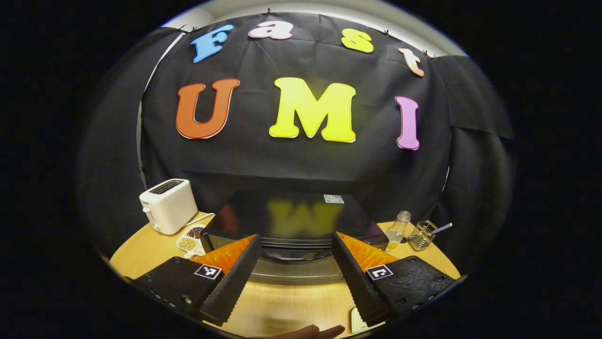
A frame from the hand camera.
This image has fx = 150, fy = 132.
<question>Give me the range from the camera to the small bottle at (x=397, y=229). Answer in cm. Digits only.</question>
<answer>28.6</answer>
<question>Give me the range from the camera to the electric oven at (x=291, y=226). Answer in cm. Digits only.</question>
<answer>23.2</answer>
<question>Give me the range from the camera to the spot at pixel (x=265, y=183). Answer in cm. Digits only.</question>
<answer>55.8</answer>
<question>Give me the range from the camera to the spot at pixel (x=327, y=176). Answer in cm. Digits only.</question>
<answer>56.6</answer>
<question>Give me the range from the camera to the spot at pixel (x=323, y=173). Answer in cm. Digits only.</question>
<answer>56.3</answer>
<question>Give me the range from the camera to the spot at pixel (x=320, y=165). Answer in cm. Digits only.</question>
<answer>55.6</answer>
